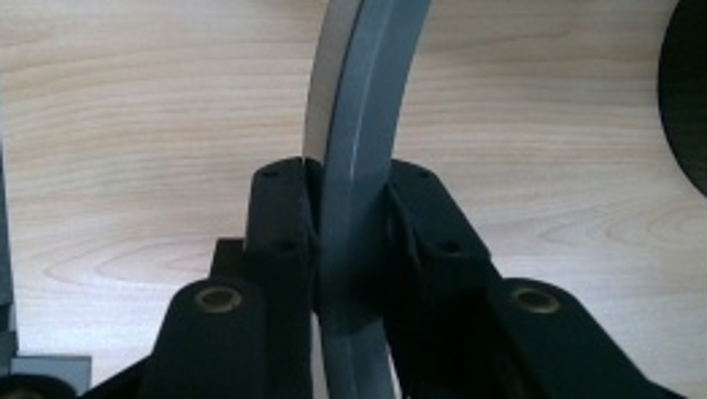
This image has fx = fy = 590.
point column 675, row 359 z distance from camera ... 42.3 cm
depth of point column 341, row 95 ... 8.9 cm
depth reading for point column 419, row 246 ... 8.2 cm
front-most of point column 25, row 273, point column 441, row 316 ... Point column 441, row 316
d(point column 341, row 95, point column 349, row 14) ... 1.2 cm
Distance (point column 554, row 357, point column 675, row 359) ... 41.3 cm
